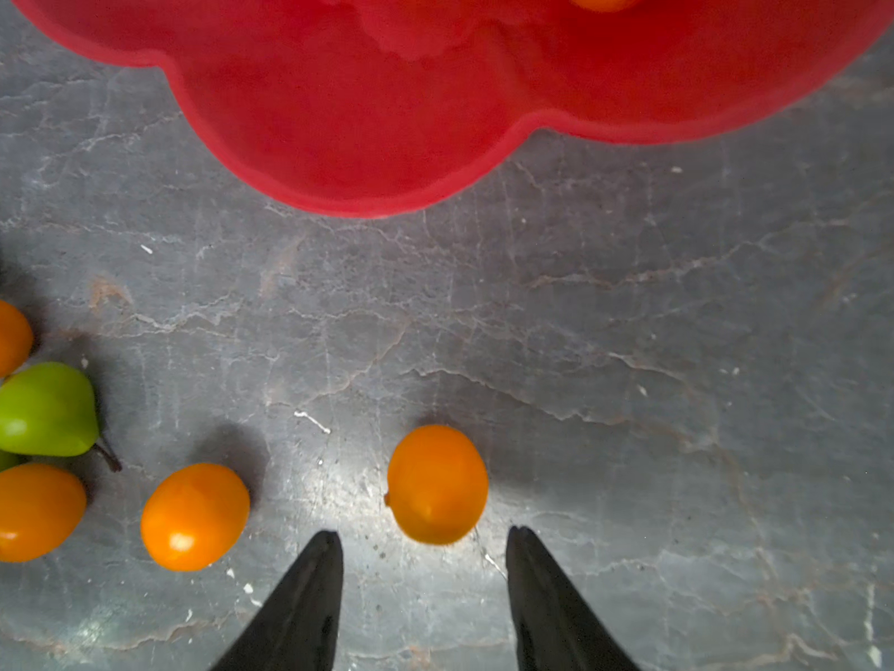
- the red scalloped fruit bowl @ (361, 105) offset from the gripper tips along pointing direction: 2.4in
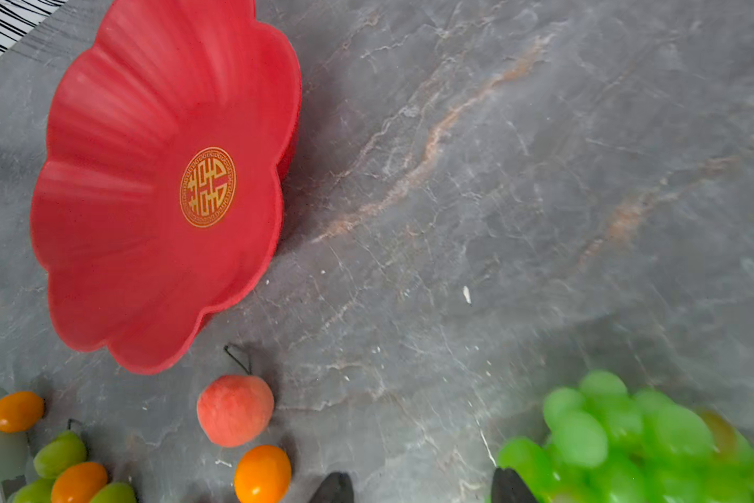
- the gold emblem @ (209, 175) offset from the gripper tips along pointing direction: 8.8in
